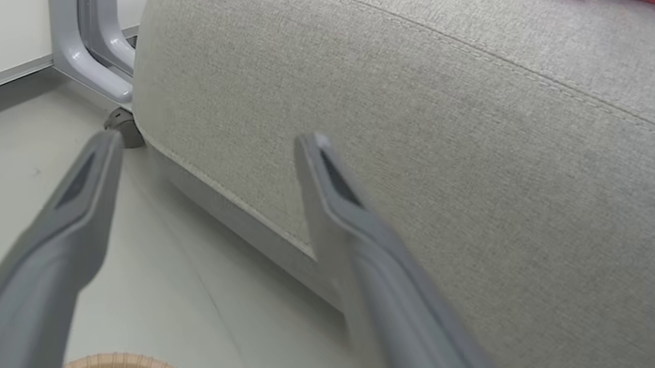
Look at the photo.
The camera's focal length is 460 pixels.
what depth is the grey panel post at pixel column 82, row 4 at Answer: 62.3 centimeters
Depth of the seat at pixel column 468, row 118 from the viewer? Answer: 31.1 centimeters
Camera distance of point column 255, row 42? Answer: 35.4 centimeters
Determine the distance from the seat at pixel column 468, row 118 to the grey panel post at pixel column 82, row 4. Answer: 60.4 centimeters
